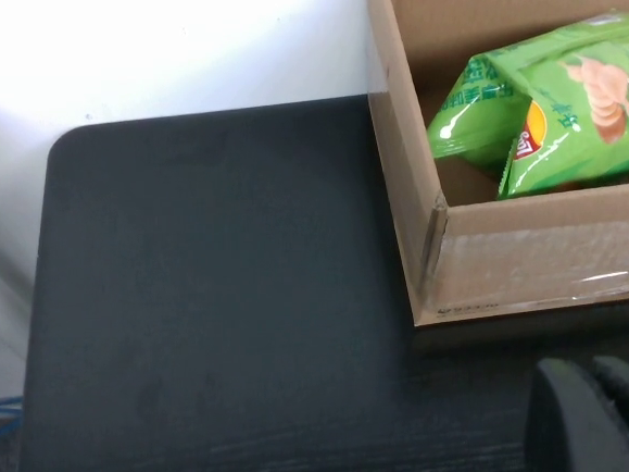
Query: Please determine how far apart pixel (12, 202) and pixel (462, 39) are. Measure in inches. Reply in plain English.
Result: 17.2 inches or so.
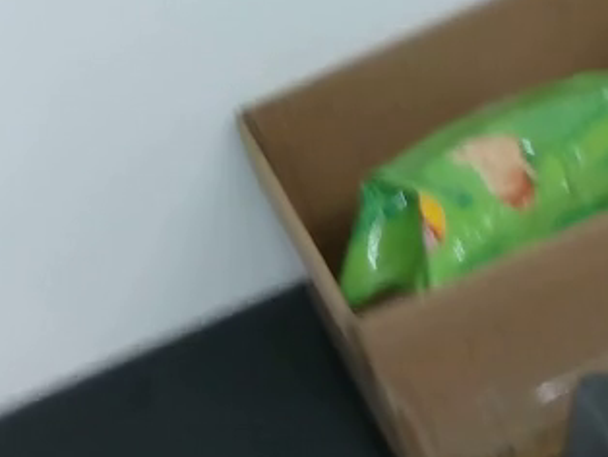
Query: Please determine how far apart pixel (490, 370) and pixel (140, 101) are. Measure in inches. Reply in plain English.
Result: 10.0 inches or so.
